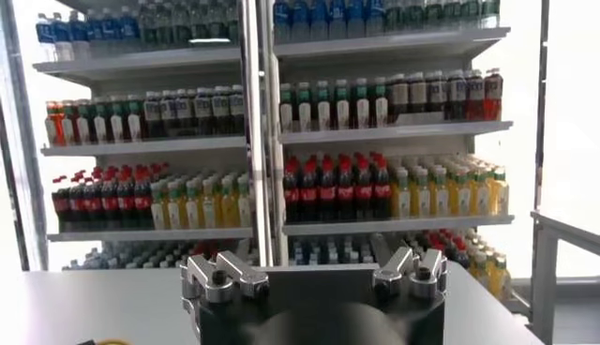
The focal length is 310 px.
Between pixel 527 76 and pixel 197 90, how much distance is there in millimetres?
1549

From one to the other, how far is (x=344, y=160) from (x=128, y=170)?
979 millimetres

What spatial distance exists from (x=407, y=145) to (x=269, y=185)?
746 mm

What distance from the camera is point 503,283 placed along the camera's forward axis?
1172 mm

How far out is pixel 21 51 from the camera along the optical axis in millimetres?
1868

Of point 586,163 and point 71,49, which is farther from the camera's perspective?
point 586,163

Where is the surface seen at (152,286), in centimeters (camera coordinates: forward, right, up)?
(62.9, -30.8, -22.4)

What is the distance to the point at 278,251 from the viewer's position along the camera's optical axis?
1.198 metres

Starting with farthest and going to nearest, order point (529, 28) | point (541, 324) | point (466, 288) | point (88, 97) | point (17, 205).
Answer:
point (88, 97) > point (529, 28) > point (17, 205) > point (541, 324) > point (466, 288)

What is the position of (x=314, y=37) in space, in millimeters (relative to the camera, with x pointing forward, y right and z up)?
(1232, 44, 549)

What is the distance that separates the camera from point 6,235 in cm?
205.7

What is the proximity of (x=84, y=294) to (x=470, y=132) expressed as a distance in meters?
1.254

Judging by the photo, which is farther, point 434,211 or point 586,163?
point 586,163

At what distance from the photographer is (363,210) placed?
1212mm

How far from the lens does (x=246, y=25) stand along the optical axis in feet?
3.480

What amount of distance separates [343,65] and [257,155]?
0.658 metres

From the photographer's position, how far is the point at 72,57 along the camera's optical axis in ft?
4.242

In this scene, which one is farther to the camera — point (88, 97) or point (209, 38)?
point (88, 97)

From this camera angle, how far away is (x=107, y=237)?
1.274m

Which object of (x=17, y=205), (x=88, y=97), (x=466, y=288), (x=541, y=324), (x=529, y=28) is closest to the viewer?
(x=466, y=288)

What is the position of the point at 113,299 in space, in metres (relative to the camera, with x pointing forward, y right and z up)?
(0.584, -0.359, -0.233)

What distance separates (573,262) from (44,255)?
3352 millimetres

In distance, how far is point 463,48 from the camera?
1.281m
